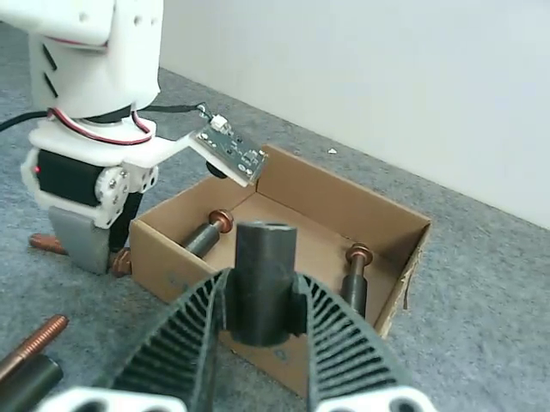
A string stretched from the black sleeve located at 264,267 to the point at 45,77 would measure 15 centimetres.
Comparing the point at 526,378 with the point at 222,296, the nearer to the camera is the point at 222,296.
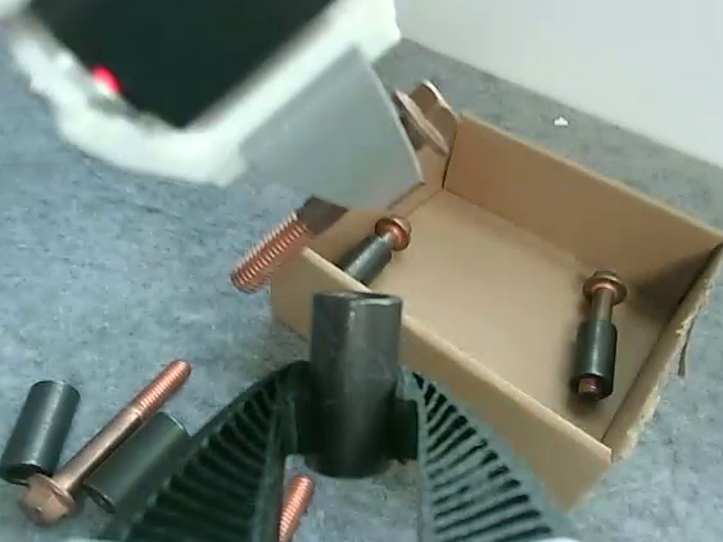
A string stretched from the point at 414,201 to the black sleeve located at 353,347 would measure 23 centimetres.
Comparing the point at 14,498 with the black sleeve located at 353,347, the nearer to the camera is the black sleeve located at 353,347.
